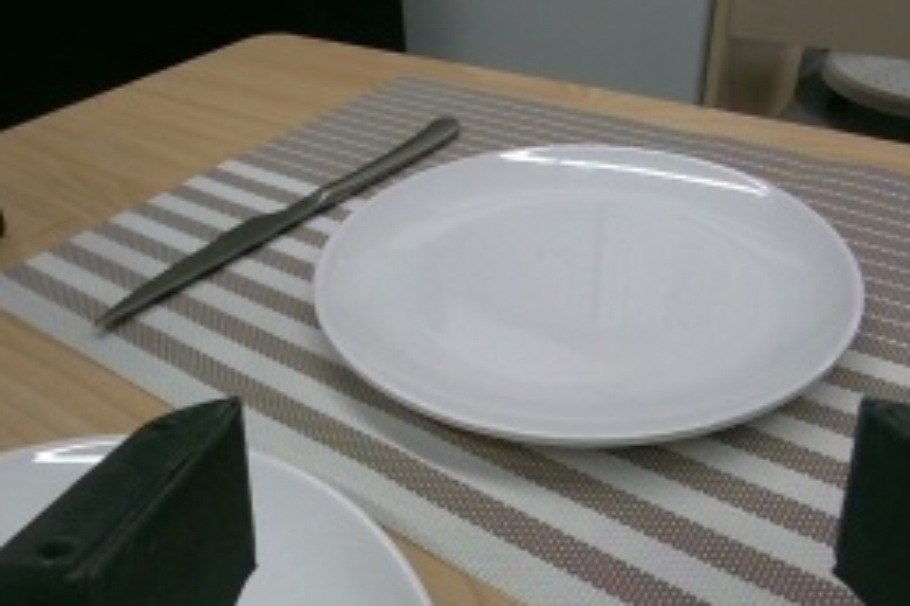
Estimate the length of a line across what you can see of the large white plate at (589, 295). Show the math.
Real span ≈ 19.2 cm
Edge pixels: (316, 295), (862, 295)
Apparent span = 862 - 316 = 546 px
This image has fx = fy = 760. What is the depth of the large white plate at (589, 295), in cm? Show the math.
Distance = focal length * real span / apparent span = 760 * 19.2 / 546 = 26.7 cm
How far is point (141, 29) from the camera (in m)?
1.192
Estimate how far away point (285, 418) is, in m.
0.256
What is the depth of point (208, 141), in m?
0.441
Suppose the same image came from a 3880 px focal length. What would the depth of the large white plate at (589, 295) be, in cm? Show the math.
Distance = focal length * real span / apparent span = 3880 * 19.2 / 546 = 136.4 cm
